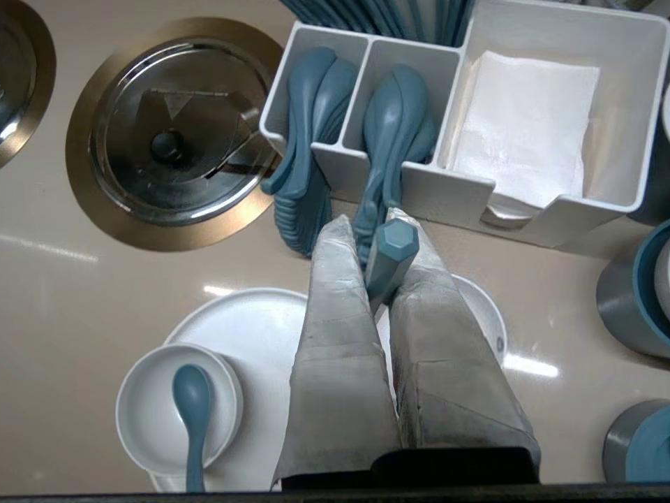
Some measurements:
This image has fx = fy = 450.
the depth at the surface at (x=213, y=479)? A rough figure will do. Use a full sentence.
The surface at (x=213, y=479) is at a depth of 44cm.

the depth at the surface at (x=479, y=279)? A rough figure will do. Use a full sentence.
The surface at (x=479, y=279) is at a depth of 45cm.

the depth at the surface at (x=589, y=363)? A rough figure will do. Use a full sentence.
The surface at (x=589, y=363) is at a depth of 42cm.

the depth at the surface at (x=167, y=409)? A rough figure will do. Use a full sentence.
The surface at (x=167, y=409) is at a depth of 44cm.

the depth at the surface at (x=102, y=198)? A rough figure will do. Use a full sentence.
The surface at (x=102, y=198) is at a depth of 53cm.

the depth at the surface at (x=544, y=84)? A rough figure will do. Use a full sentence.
The surface at (x=544, y=84) is at a depth of 38cm.

